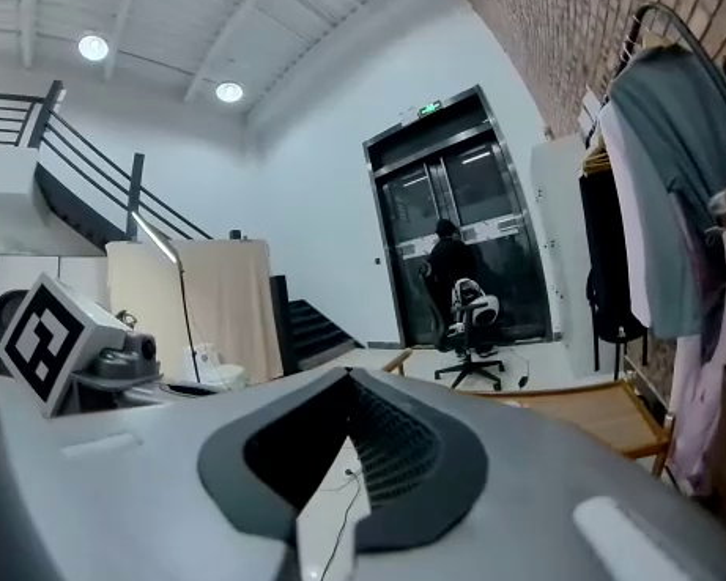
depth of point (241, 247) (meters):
2.7
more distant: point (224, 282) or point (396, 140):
point (396, 140)
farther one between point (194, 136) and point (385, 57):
point (194, 136)
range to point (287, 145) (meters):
4.0
